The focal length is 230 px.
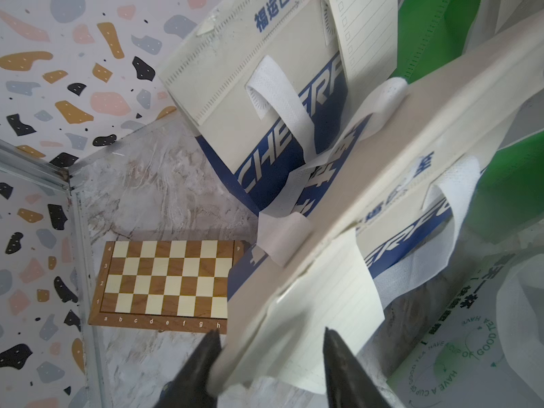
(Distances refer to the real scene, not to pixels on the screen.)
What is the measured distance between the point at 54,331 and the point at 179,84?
0.49 metres

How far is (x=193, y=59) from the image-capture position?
131mm

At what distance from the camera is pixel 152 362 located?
0.33 meters

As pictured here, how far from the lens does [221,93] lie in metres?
0.15

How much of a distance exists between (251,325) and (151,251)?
336 millimetres

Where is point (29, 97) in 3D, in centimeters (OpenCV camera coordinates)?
(-39.2, -16.1, 37.9)

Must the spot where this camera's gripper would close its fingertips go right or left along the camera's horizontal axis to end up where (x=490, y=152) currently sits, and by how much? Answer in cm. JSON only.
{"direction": "right", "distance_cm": 12.0}

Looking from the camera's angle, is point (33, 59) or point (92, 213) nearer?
point (33, 59)

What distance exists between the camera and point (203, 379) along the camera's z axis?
7.0 cm

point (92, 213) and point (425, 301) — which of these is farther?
point (92, 213)

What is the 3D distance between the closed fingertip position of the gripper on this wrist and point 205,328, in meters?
0.25

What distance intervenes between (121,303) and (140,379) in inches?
4.27

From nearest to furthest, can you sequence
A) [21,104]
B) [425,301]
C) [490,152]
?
1. [490,152]
2. [425,301]
3. [21,104]

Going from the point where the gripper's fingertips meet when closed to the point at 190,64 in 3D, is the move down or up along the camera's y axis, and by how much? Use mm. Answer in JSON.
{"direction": "up", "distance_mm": 126}

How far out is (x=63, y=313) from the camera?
0.41 metres

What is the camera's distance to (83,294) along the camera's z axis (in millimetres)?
429

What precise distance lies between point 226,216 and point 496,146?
0.33m

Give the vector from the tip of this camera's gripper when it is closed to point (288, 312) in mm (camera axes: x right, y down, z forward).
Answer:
(5, -17, -11)

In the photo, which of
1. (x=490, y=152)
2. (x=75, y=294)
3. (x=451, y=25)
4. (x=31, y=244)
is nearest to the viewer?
(x=490, y=152)

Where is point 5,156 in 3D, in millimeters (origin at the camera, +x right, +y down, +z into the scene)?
(-473, -79, 412)

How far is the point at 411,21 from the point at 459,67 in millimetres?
232

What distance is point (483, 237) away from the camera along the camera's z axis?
0.974 feet

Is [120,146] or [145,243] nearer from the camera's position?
[145,243]

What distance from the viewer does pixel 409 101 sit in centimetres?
11.5

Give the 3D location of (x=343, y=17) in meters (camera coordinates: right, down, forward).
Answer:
(0.053, -0.129, 0.174)

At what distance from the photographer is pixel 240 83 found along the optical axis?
155 millimetres

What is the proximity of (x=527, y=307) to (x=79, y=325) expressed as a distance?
630mm
